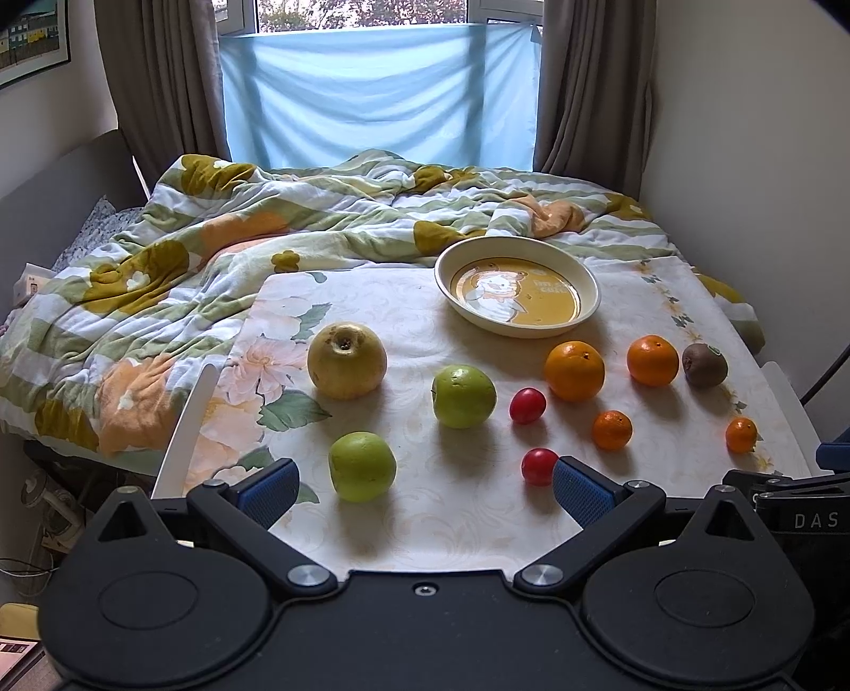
Which sideways nudge to the green apple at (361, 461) is the risky one with the orange fruit at (574, 370) nearby, left or right from the camera's view? -> right
Would a person facing the camera see the orange fruit at (574, 370) to the left of the green apple? -> yes
